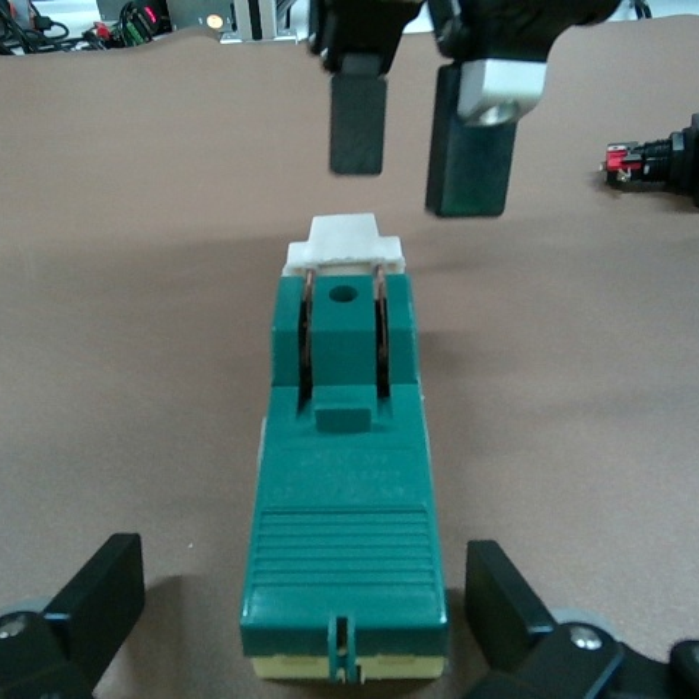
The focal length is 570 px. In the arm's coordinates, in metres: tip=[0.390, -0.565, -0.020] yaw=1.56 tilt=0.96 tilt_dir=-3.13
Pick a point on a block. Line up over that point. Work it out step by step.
Block: pixel (344, 481)
Where the gripper would land: (305, 569)
Offset right in the picture ≈ 0.013 m
Offset up in the picture ≈ -0.002 m
Picture right, in the arm's axes = (cos(yaw), sin(yaw)) = (cos(1.56), sin(1.56)) = (0.011, 1.000)
Picture up, in the arm's axes = (-sin(yaw), cos(yaw)) = (-1.000, 0.011)
Move = offset right × picture right + offset up × picture up = 0.013 × (0.011, 1.000) + (-0.002) × (-1.000, 0.011) = (0.002, 0.013) m
New position = tip + move = (0.390, -0.565) + (0.002, 0.013) = (0.392, -0.552) m
Length of the move = √(0.002² + 0.013²) = 0.013 m
Lined up to begin with (within 0.02 m)? 0.013 < 0.02, so yes
